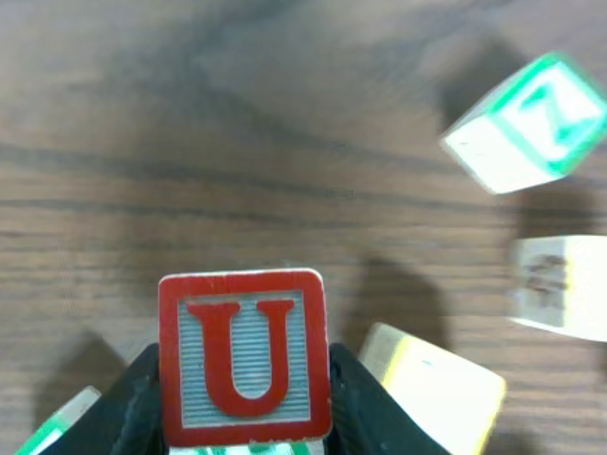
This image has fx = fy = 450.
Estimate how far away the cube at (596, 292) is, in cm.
13.5
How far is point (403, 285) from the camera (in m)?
0.16
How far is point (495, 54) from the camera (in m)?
0.17
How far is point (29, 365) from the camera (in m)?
0.16
